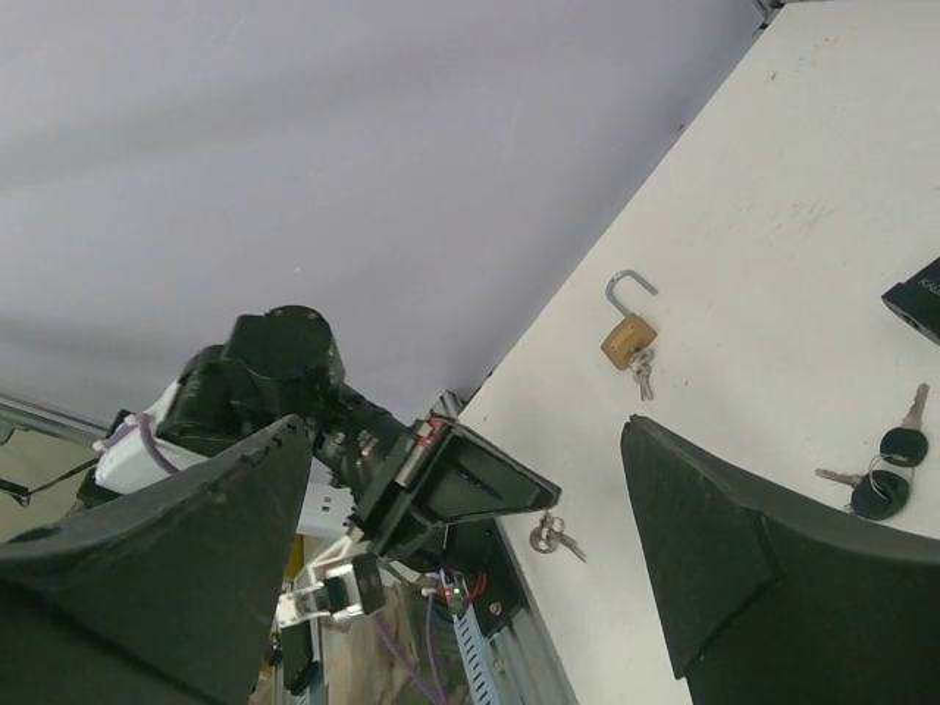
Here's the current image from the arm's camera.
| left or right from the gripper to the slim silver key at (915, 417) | right |
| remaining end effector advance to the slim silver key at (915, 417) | 0.140 m |
